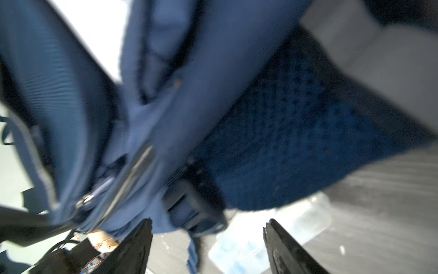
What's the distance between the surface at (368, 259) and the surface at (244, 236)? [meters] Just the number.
0.089
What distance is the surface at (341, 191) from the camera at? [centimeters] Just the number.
9.4
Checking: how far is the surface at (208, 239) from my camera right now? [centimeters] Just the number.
18.7
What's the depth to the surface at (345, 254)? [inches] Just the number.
4.1
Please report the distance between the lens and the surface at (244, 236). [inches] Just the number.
6.0
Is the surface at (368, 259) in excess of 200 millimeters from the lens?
no
